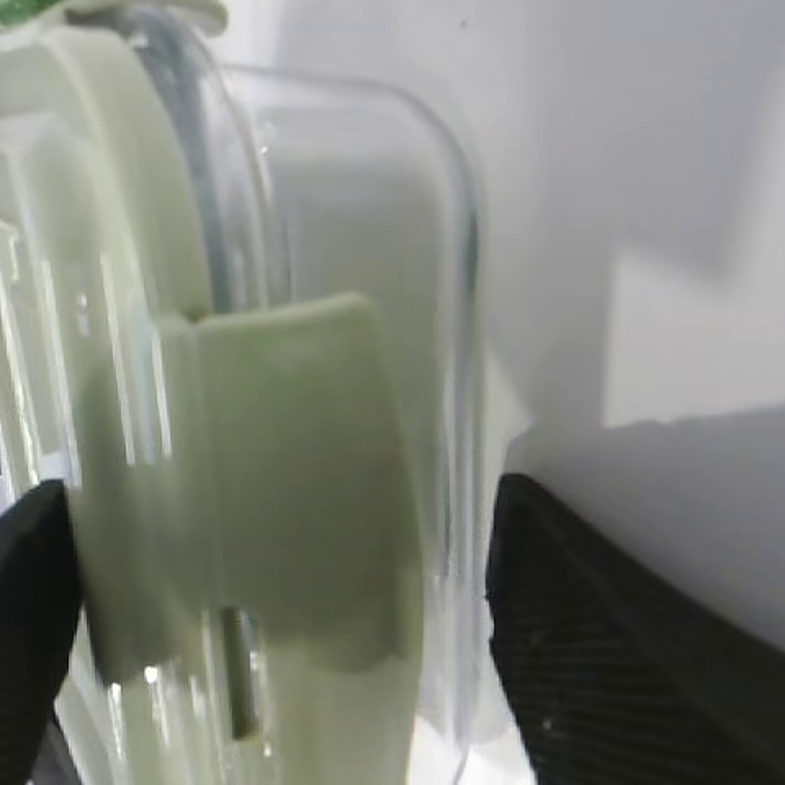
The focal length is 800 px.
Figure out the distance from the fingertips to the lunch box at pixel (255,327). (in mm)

49 millimeters

